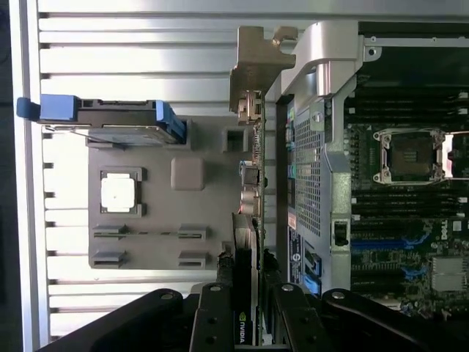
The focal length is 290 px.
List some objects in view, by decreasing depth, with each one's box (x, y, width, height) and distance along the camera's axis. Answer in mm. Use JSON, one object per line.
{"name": "green computer motherboard", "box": [344, 86, 125, 234], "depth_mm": 381}
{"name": "open computer chassis", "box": [278, 21, 191, 299], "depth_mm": 381}

